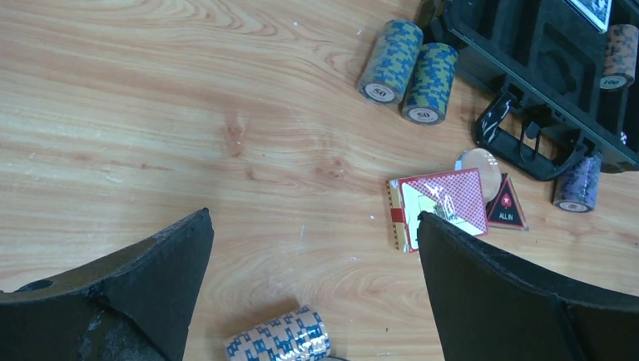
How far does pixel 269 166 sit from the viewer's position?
11.43 inches

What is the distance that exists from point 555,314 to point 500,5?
0.37 m

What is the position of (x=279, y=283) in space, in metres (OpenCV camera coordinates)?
(-0.031, 0.081, 0.285)

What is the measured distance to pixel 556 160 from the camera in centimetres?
41.0

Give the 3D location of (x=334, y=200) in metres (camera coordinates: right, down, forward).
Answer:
(0.013, 0.018, 0.312)

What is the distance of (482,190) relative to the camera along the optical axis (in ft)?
1.24

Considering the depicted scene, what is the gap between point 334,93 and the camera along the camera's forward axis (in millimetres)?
322

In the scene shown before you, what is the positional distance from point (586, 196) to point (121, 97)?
1.538 ft

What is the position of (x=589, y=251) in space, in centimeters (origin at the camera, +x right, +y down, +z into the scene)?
(34.0, 9.0, 45.1)

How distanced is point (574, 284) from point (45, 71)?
29.9 centimetres

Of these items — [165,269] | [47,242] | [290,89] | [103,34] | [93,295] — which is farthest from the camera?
[290,89]

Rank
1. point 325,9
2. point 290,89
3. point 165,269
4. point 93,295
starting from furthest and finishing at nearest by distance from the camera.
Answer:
point 325,9 → point 290,89 → point 165,269 → point 93,295

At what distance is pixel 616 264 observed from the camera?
47.2 cm

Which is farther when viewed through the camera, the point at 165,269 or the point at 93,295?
the point at 165,269

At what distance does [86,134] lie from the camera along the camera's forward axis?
0.787ft

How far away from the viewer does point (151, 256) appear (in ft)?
0.31

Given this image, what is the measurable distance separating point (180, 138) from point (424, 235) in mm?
197

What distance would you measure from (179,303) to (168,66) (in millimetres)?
208

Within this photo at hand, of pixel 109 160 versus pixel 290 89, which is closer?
pixel 109 160

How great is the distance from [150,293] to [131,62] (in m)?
0.22

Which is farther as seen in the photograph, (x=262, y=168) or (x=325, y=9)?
(x=325, y=9)

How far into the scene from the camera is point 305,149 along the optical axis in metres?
0.30

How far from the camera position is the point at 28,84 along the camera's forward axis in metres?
0.23
